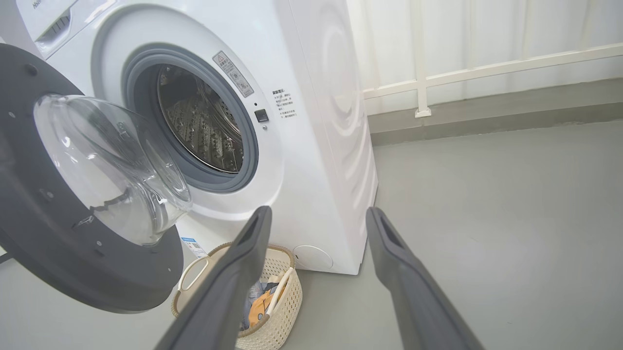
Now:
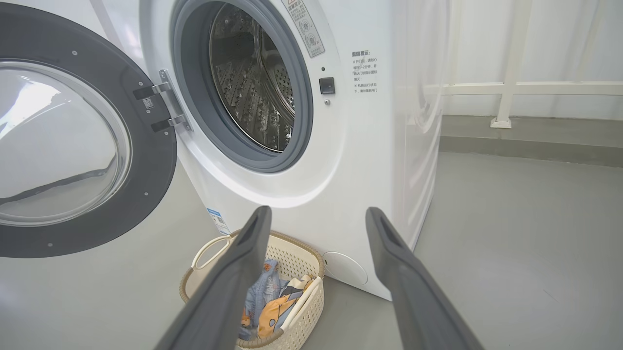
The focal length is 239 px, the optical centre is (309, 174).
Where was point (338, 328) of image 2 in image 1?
[318, 309]
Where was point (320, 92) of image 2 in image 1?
[257, 121]
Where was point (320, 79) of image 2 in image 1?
[255, 112]
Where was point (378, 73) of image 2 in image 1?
[293, 103]
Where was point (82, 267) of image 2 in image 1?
[65, 324]
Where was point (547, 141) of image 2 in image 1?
[460, 120]
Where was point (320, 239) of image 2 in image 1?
[287, 238]
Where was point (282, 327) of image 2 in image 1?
[267, 313]
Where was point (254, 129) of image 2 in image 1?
[211, 157]
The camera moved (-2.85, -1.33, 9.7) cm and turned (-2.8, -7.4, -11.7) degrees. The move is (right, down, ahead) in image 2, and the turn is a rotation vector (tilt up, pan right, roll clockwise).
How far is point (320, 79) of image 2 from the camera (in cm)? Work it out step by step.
Match in image 1: (255, 112)
Lens distortion: small
Without the rotation = (255, 112) rotated by (2.8, 7.4, 11.7) degrees = (301, 94)
Parallax in x = 301 - 320 = -19 px
Pixels from centre = 301 - 309 = -8 px
Depth = (focal length × move right - pixels from centre × move ahead) / parallax = (239 × (-2.85) - (-8) × 9.7) / (-19) = (-681.15 - (-77.6)) / (-19) = -603.55 / (-19) = 31.8 cm
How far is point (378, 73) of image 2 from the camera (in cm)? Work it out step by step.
Match in image 1: (293, 103)
Lens distortion: small
Without the rotation = (293, 103) rotated by (2.8, 7.4, 11.7) degrees = (340, 91)
Parallax in x = 340 - 378 = -38 px
Pixels from centre = 340 - 309 = 31 px
Depth = (focal length × move right - pixels from centre × move ahead) / parallax = (239 × (-2.85) - 31 × 9.7) / (-38) = (-681.15 - 300.7) / (-38) = -981.85 / (-38) = 25.8 cm
